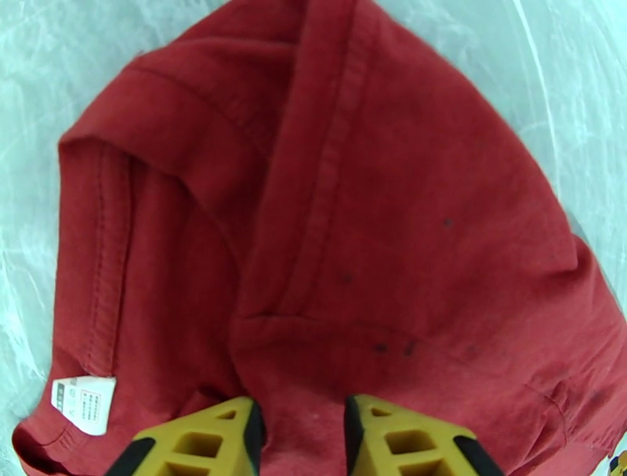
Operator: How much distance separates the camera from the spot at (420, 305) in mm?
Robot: about 87 millimetres
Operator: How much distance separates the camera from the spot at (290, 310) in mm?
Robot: about 83 millimetres
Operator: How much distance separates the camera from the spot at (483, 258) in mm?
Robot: about 86 millimetres
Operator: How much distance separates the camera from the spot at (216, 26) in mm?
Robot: about 65 millimetres
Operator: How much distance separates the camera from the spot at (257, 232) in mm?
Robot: about 75 millimetres
